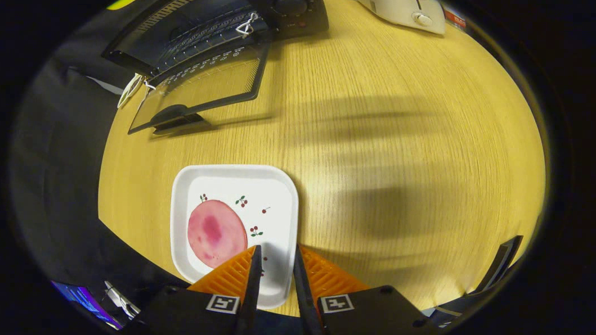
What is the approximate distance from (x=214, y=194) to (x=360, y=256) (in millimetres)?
153

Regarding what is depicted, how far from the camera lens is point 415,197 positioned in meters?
0.123

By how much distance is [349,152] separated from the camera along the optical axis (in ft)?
0.475

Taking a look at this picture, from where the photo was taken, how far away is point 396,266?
116mm

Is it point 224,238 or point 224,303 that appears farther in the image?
point 224,238

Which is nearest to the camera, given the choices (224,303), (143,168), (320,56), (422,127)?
(224,303)

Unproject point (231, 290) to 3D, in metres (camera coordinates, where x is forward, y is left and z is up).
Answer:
(0.072, 0.035, -0.079)

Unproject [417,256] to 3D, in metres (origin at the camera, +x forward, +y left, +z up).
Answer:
(0.112, -0.108, -0.086)

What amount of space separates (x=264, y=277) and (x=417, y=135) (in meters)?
0.201

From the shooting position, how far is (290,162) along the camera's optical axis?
158 mm

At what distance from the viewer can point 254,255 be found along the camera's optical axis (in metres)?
0.119

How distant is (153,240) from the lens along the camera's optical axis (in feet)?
0.629

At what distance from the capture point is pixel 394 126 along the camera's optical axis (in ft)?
0.449

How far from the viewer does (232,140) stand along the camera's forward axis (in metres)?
0.180

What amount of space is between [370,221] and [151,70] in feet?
1.389

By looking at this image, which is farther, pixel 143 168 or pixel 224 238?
pixel 143 168

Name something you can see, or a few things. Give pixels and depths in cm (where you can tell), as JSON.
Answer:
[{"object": "black toaster oven", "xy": [281, 1]}, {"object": "wire rack", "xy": [210, 34]}, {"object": "white square plate", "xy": [276, 193], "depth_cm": 15.4}]

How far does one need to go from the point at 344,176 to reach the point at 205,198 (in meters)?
0.140
